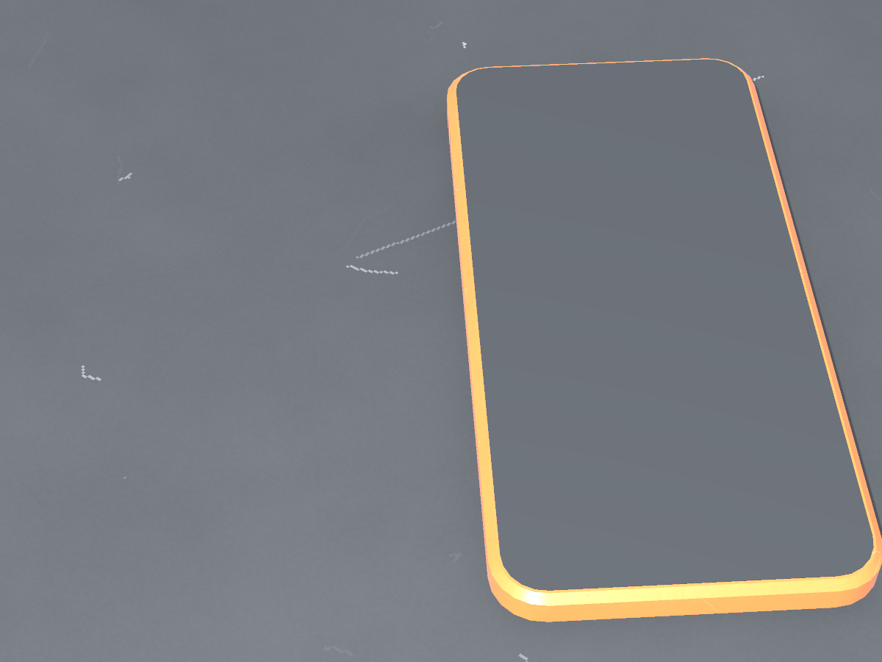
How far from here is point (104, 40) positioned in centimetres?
39.0

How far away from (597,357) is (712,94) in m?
0.08

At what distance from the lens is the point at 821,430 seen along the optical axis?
301 millimetres

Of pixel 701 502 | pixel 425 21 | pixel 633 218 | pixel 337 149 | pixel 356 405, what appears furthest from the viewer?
pixel 425 21

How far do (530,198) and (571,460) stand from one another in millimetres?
68

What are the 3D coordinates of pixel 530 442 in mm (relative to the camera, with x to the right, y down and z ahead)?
(16, 20, 299)

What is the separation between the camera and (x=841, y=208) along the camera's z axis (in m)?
0.35

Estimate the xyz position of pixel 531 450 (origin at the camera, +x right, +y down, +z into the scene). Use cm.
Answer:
(1.6, 2.1, 29.8)

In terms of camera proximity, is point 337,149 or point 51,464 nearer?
point 51,464

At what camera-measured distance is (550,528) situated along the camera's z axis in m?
0.29

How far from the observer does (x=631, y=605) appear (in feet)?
0.92

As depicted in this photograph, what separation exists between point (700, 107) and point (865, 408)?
0.08 meters

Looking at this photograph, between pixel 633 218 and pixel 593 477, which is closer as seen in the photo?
pixel 593 477

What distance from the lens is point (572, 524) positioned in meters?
0.29

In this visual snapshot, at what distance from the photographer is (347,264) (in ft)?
1.12

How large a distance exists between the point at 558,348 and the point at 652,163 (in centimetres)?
5.6

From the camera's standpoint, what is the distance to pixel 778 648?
0.919 ft

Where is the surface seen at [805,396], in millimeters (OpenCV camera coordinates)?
(67, 12, 306)

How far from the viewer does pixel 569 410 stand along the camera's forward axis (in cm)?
30.4

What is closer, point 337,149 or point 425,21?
point 337,149

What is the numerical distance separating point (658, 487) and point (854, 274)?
0.248ft

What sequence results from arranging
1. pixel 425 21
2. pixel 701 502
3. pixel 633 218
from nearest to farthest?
pixel 701 502 → pixel 633 218 → pixel 425 21

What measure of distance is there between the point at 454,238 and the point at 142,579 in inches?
3.93
